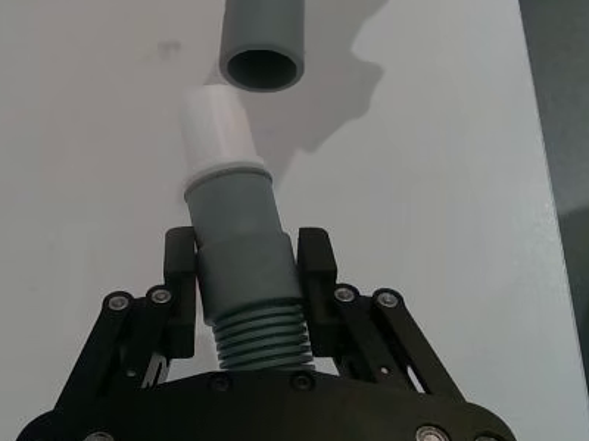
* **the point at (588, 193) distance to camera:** 1.120m
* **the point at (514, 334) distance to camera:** 0.280m
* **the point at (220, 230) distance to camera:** 0.166m
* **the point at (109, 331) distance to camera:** 0.143m
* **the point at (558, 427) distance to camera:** 0.261m
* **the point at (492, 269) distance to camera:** 0.292m
